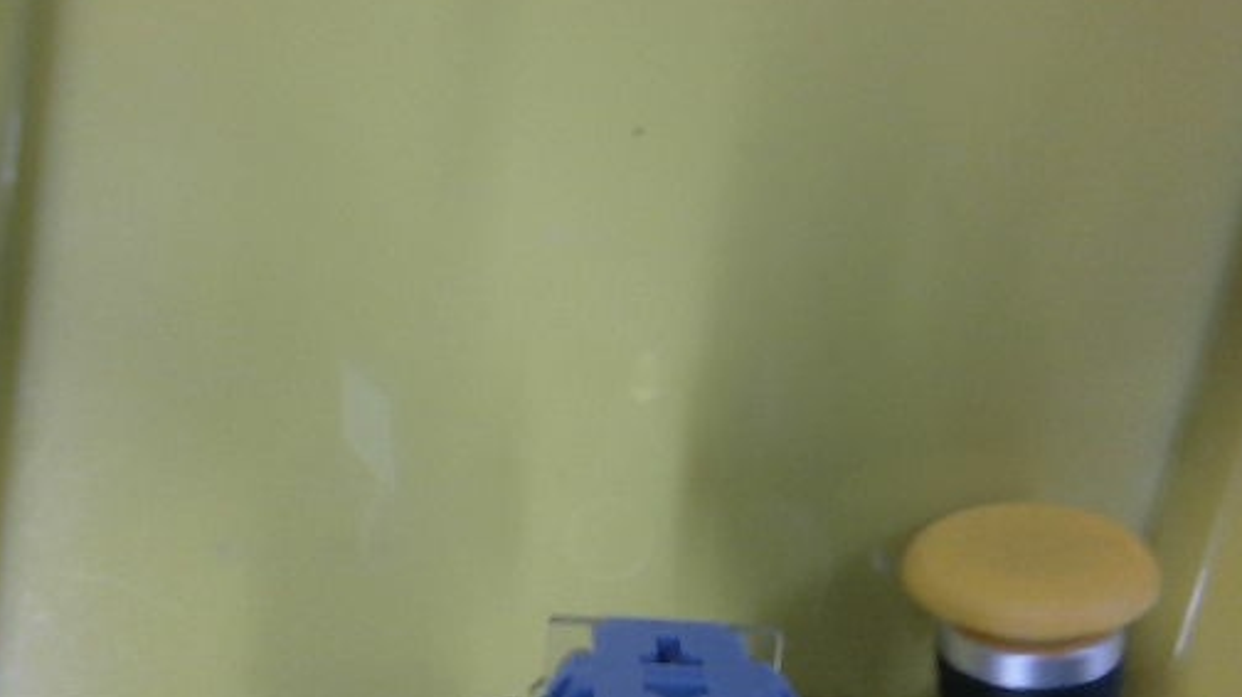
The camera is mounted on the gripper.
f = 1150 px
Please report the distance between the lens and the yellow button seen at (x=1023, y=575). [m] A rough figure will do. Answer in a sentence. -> The yellow button seen at (x=1023, y=575) sits about 0.19 metres away.
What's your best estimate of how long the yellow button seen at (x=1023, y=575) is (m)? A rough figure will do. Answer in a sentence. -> It's 0.04 metres long.
